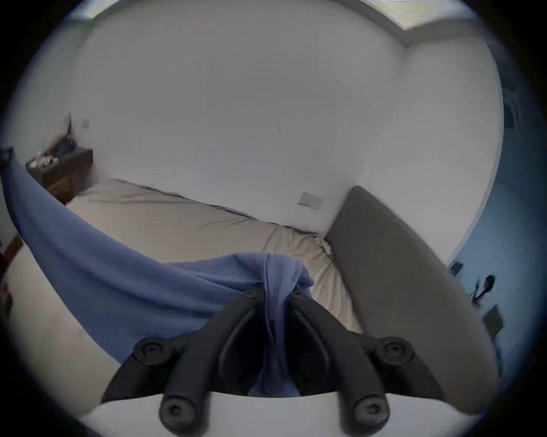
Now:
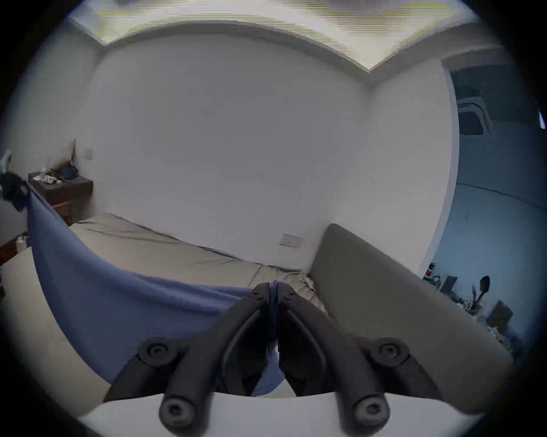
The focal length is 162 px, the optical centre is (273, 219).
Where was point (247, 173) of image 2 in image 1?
[264, 123]
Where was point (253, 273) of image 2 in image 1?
[268, 235]
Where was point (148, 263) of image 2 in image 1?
[153, 230]
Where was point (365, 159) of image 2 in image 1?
[399, 121]
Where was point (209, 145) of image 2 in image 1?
[219, 92]
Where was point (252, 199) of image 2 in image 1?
[270, 152]
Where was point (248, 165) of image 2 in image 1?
[266, 114]
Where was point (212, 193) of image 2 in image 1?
[224, 146]
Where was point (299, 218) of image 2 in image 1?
[321, 176]
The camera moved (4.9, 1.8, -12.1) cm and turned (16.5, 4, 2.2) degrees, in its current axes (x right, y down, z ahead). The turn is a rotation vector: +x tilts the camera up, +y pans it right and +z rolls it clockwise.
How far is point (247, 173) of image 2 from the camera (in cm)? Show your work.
In image 1: (264, 123)
Lens distortion: too large to triangulate
Estimated depth ≈ 111.5 cm
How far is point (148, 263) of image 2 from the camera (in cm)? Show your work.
In image 1: (153, 230)
Lens distortion: too large to triangulate
Estimated depth ≈ 75.6 cm
